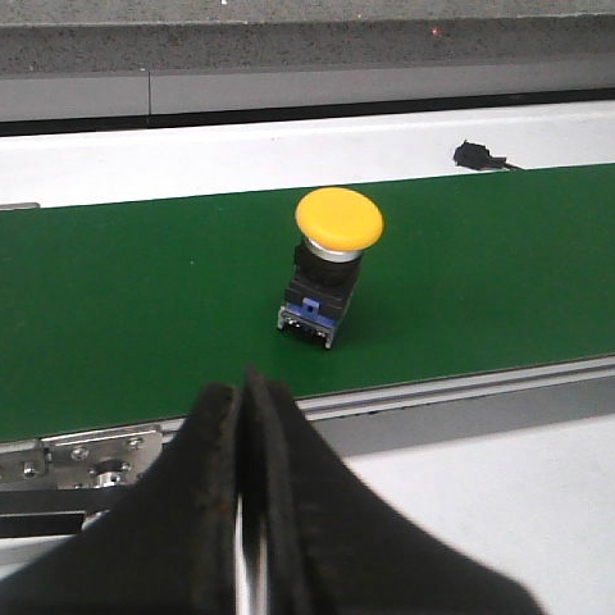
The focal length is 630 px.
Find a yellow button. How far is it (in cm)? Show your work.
Position in the image: (340, 218)
Endpoints: (296, 219), (382, 219)
Apparent size = 382 - 296 = 86 px
Physical size ≈ 3.6 cm
Distance = focal length * physical size / apparent size = 630 * 3.6 / 86 = 26.4 cm
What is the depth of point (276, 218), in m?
0.380
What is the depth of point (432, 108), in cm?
60.2
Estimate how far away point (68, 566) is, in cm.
6.1
